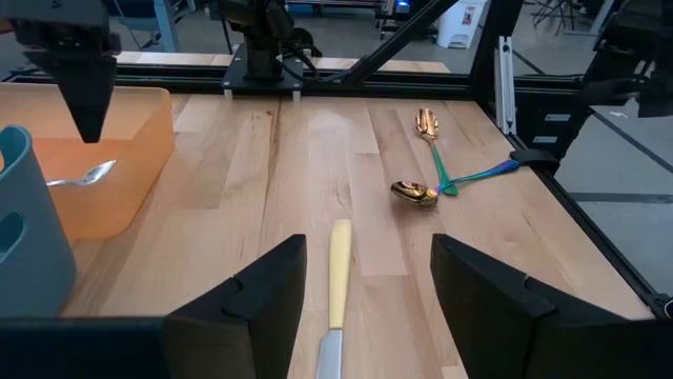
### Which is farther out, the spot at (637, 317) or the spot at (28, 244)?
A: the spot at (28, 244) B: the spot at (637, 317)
B

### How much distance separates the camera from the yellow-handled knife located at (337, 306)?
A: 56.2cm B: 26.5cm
B

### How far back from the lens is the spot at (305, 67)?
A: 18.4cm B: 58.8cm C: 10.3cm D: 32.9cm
B

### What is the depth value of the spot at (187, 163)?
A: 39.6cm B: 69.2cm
A

